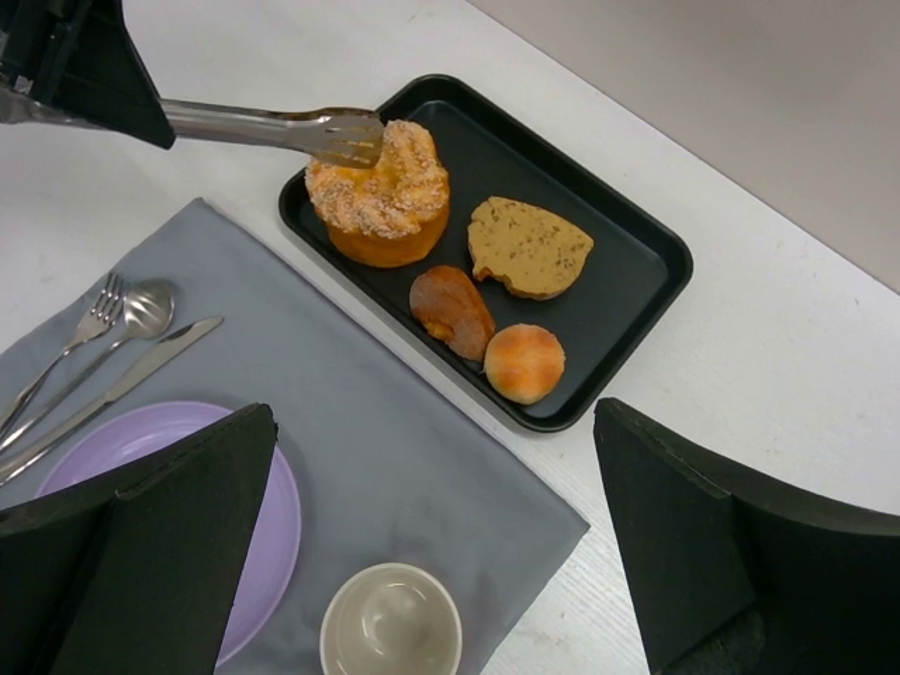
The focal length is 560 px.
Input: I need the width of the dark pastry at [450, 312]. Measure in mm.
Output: 55 millimeters
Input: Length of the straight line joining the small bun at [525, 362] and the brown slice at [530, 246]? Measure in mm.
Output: 117 millimeters
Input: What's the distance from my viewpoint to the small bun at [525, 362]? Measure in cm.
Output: 45 centimeters
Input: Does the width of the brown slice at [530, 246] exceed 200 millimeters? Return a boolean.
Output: false
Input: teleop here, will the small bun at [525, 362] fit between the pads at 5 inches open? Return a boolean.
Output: true
